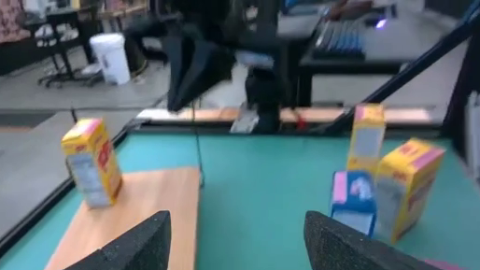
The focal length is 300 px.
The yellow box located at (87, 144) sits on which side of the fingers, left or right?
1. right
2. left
2. left

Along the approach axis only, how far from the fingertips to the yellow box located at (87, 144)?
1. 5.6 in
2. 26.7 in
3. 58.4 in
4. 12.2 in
4. 12.2 in

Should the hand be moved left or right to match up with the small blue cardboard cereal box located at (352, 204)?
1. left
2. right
2. right

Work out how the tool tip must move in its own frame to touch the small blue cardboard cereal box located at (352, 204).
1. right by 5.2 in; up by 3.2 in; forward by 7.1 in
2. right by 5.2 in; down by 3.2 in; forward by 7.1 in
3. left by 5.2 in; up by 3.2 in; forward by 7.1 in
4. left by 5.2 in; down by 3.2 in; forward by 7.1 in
2. right by 5.2 in; down by 3.2 in; forward by 7.1 in

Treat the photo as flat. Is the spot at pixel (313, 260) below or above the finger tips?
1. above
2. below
2. below

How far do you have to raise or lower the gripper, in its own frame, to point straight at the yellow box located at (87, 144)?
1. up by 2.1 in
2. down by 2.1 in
2. down by 2.1 in

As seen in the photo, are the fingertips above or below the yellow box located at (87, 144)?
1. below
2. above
1. below

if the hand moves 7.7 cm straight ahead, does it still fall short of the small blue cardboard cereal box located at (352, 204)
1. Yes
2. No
1. Yes

